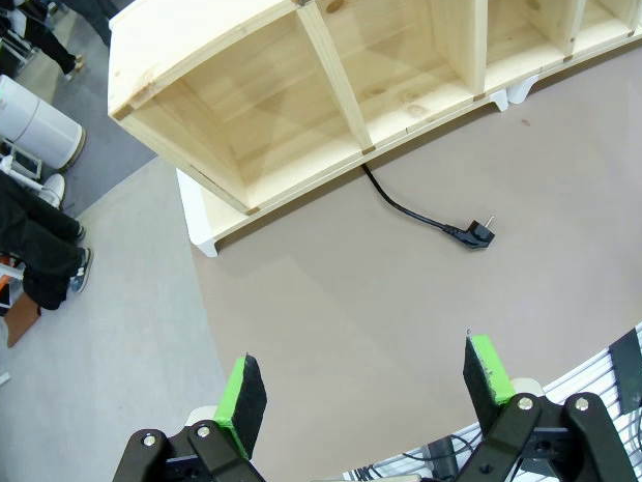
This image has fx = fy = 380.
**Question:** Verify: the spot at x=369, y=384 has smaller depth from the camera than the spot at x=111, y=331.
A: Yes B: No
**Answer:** A

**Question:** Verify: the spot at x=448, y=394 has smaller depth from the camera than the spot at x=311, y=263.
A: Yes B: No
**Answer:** A

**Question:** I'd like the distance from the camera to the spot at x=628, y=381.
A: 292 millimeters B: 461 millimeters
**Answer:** B

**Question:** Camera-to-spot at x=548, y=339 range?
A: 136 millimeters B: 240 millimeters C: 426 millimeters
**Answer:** C

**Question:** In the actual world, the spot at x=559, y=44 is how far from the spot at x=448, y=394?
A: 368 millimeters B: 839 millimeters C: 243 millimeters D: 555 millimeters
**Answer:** D

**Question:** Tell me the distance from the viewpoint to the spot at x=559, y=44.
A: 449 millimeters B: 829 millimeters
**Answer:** A

